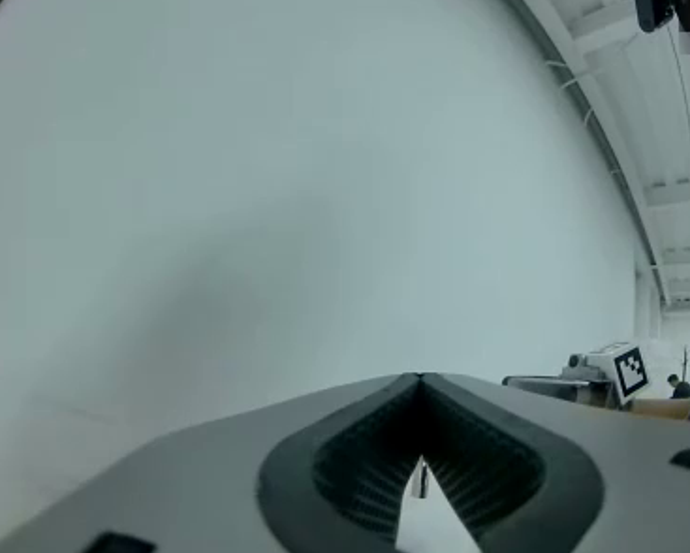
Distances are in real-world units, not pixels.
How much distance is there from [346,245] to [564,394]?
42.4 centimetres

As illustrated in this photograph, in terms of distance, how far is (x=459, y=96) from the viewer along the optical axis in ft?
2.247

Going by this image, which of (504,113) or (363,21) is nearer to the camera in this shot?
(363,21)

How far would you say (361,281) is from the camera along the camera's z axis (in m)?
0.546

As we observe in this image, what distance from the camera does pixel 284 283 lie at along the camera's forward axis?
1.572ft

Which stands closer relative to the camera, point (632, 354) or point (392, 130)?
point (632, 354)

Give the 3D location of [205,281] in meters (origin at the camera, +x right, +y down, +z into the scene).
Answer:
(-0.207, 0.010, 0.424)

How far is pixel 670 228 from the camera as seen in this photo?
1.986 metres

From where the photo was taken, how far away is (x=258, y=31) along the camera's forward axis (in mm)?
427

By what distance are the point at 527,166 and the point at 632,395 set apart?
2.979 ft

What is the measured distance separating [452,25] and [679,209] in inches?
131.42

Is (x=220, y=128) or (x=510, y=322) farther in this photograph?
(x=510, y=322)

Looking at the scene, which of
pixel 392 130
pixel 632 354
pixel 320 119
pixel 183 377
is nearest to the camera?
pixel 632 354

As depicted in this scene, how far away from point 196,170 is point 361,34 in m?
0.490

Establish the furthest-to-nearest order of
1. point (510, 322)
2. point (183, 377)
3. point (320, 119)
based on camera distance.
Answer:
point (510, 322) > point (320, 119) > point (183, 377)

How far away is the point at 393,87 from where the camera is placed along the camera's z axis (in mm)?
577

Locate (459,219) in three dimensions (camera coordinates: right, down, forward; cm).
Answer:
(29.0, -14.5, 67.3)

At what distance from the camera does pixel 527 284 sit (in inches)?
32.64

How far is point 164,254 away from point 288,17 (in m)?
0.503

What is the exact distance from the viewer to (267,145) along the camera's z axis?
45.8cm

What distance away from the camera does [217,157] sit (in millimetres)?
422

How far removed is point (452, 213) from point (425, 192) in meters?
0.098

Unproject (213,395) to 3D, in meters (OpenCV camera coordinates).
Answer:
(-0.204, 0.182, 0.427)
